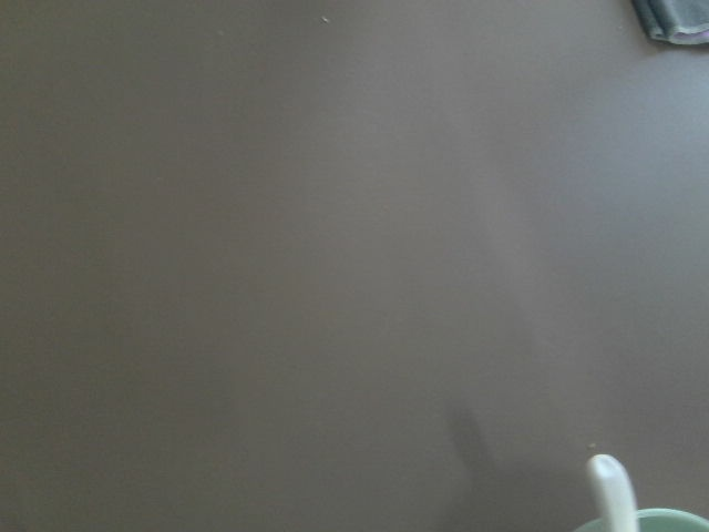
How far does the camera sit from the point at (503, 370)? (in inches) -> 12.2
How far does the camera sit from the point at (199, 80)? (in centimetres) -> 31.9
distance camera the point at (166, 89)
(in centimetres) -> 31.2
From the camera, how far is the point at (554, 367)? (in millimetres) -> 317
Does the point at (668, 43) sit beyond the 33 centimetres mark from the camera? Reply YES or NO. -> YES.
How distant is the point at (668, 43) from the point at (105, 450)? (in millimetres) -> 508
